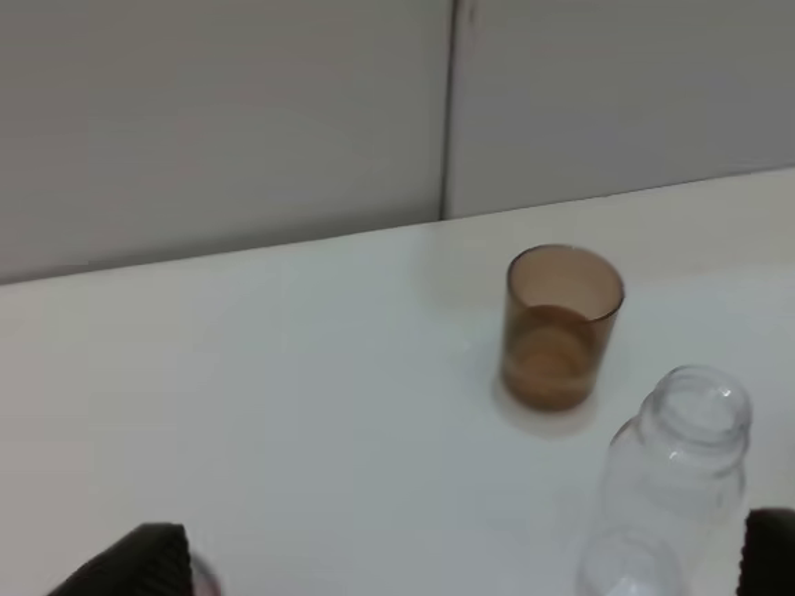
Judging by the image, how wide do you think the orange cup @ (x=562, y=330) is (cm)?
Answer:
6.0 centimetres
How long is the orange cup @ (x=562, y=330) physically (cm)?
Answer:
10.0 centimetres
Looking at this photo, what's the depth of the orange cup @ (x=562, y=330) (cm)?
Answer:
45.9 centimetres
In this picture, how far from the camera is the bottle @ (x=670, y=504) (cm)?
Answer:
35.3 centimetres
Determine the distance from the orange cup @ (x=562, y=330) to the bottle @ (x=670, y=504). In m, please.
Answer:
0.132 metres
